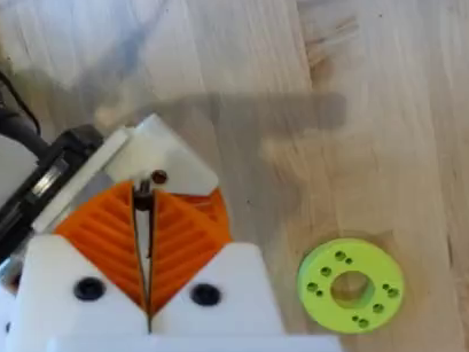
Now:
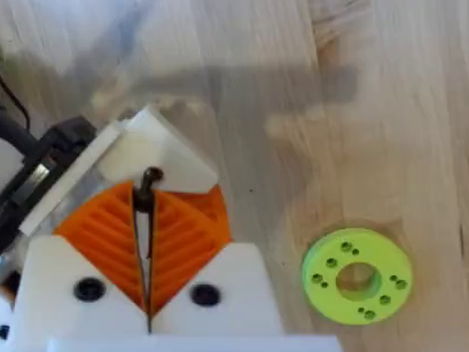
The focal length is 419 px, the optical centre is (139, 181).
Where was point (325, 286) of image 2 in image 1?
[320, 294]
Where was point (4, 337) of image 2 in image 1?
[7, 333]
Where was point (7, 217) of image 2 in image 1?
[20, 216]
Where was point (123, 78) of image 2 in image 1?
[126, 93]
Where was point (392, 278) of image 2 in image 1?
[385, 286]
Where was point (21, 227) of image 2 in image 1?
[33, 226]
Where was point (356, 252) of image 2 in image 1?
[349, 262]
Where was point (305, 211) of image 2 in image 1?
[300, 222]
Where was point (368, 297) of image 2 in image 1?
[362, 305]
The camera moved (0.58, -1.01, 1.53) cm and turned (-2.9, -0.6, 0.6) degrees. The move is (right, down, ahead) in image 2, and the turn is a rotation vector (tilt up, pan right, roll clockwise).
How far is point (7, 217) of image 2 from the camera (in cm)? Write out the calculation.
Same point in image 1: (20, 216)
Lens distortion: small
With the camera's turn undone = (20, 216) rotated by (2.9, 0.6, -0.6) degrees = (25, 196)
Disparity in y = 196 - 217 = -21 px
Pixels from centre = 196 - 181 = 15 px
Depth = (focal length * move down - pixels from centre * move ahead) / disparity = (419 * (-1.01) - 15 * 1.53) / (-21) = (-423.19 - 22.95) / (-21) = -446.14 / (-21) = 21.2 cm
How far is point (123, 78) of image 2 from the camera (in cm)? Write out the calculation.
Same point in image 1: (126, 93)
Lens distortion: small
With the camera's turn undone = (126, 93) rotated by (2.9, 0.6, -0.6) degrees = (129, 71)
Disparity in y = 71 - 78 = -7 px, too small to triangulate
Depth by eye: about 37.8 cm
